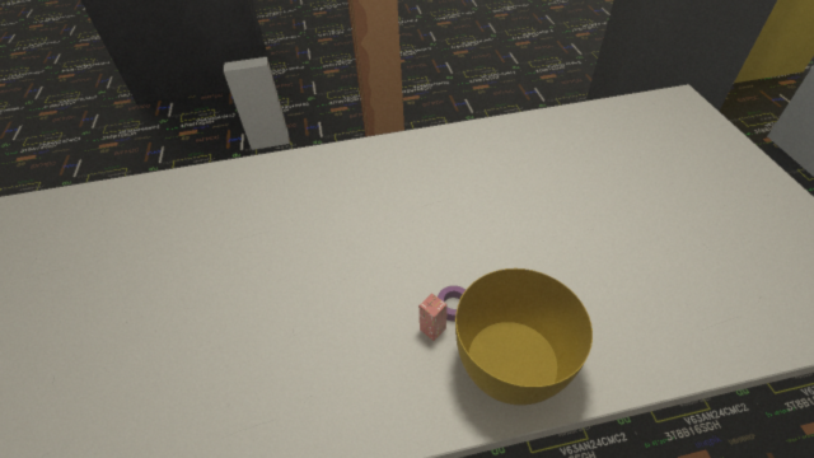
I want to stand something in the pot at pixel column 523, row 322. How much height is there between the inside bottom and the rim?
0.105 m

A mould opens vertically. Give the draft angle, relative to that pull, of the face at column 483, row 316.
19°

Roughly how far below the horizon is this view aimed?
49°

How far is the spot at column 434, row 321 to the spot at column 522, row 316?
0.139 m

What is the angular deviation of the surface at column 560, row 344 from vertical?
21°

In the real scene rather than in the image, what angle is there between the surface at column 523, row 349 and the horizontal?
0°

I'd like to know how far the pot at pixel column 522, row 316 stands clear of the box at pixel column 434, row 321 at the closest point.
0.023 m

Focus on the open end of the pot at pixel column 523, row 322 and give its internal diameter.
0.163 m

